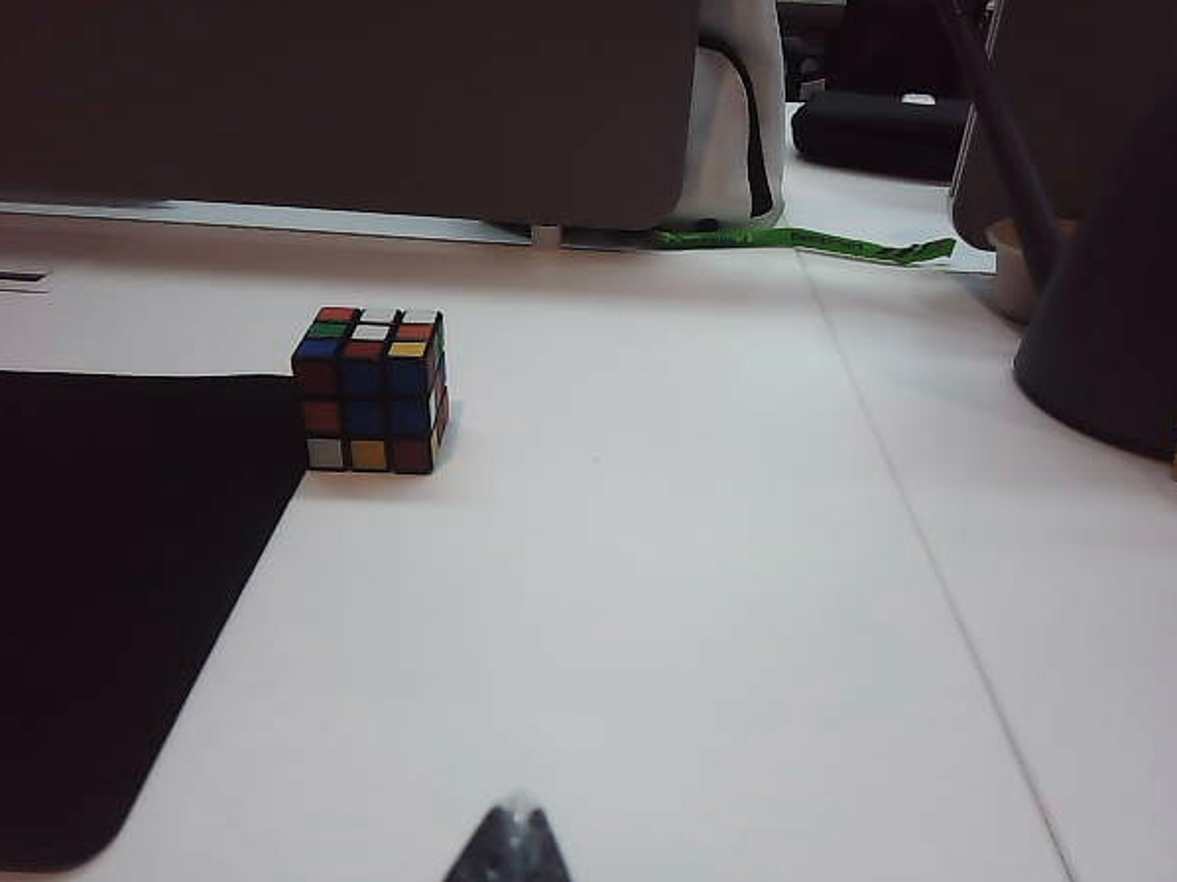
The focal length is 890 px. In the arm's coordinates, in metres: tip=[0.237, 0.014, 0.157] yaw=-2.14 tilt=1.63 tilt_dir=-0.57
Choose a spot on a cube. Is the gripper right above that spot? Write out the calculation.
Cube: pixel (371, 392)
Going straight down, the gripper lands: below the picture
Gap right in the picture ≈ -0.093 m
Gap up in the picture ≈ 0.290 m
Picture right, in the arm's axes = (cos(yaw), sin(yaw)) = (cos(-2.14), sin(-2.14)) = (-0.539, -0.842)
Picture up, in the arm's axes = (-sin(yaw), cos(yaw)) = (0.842, -0.539)
Move = gap right * picture right + gap up * picture up = -0.093 * (-0.539, -0.842) + 0.290 * (0.842, -0.539) = (0.294, -0.078) m
Goal = tip + move = (0.237, 0.014) + (0.294, -0.078) = (0.531, -0.064) m
Distance to move = sqrt(0.294^2 + (-0.078)^2) = 0.304 m
Lined up (within 0.02 m)? 0.304 >= 0.02, so no
